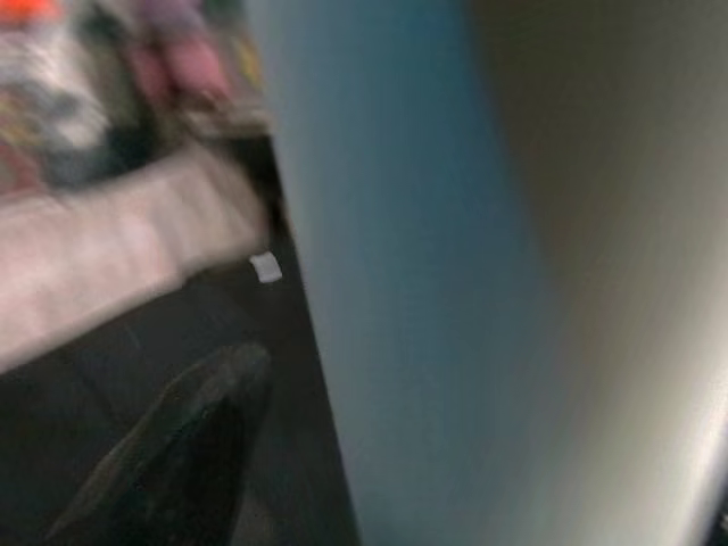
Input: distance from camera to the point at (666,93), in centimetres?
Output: ~6 cm
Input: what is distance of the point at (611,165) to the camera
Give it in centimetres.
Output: ~7 cm
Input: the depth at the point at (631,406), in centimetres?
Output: ~8 cm
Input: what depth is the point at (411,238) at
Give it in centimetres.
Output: ~6 cm
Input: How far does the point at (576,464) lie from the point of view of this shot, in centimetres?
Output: ~7 cm
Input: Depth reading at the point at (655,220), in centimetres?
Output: ~7 cm
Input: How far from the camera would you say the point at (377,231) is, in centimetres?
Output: ~6 cm
